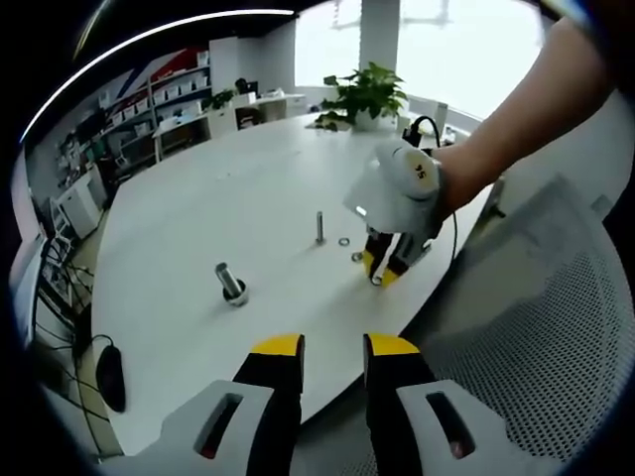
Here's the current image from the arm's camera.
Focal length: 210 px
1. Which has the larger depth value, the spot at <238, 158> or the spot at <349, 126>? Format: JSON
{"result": "spot at <349, 126>"}
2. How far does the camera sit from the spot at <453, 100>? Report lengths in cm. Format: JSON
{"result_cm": 167}
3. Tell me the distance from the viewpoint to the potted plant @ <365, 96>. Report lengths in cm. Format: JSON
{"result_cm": 76}
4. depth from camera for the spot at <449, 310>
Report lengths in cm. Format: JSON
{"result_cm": 26}
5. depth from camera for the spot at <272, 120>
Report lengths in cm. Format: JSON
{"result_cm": 299}
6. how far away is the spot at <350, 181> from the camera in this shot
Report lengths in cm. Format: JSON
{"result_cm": 52}
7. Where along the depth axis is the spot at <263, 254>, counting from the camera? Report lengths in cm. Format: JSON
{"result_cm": 34}
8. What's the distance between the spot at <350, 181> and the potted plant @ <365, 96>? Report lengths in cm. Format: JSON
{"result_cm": 55}
